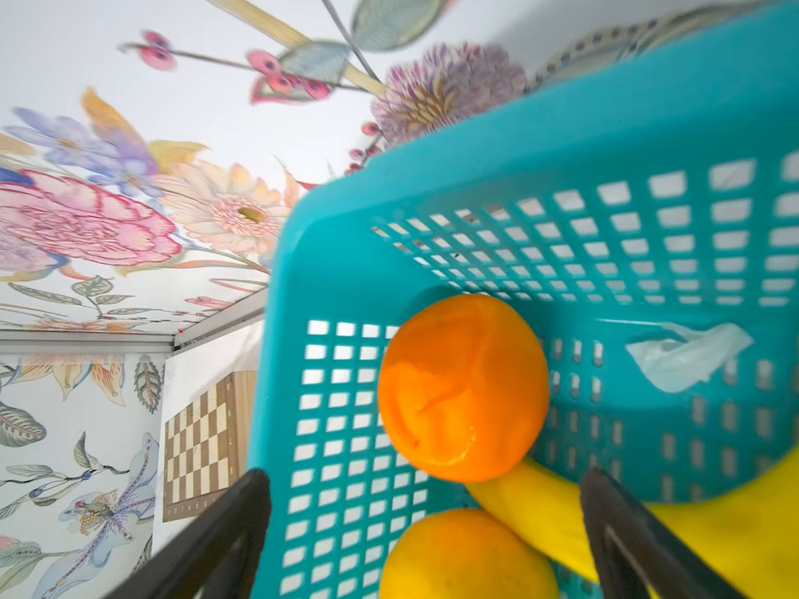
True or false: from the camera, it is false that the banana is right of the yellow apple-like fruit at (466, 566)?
false
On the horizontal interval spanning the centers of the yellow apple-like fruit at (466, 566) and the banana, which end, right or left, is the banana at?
right
